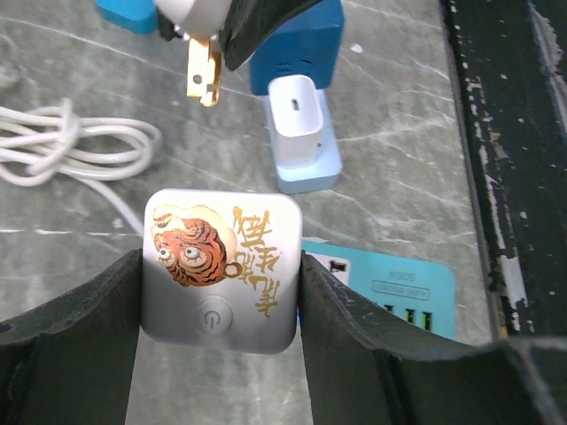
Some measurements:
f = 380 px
Query: If the robot collected items in top-down order as shown in the photo, which of the blue socket block located at (x=299, y=49) or the light blue power strip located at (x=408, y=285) would be collected later? Return JSON.
Result: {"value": "the light blue power strip"}
Query: In the camera image, is it false that the light blue power strip isn't on the blue socket block located at (x=299, y=49)'s left? Return JSON.
Result: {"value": "no"}
Query: In a horizontally flipped copy of this photo, which side would the blue socket block located at (x=299, y=49) be on compared with the light blue power strip, right or left? Return JSON.
Result: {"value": "right"}
Query: Pulling a blind down over this picture from the top, which disappears first: the blue socket block located at (x=299, y=49) or the light blue power strip? Return JSON.
Result: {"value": "the blue socket block"}
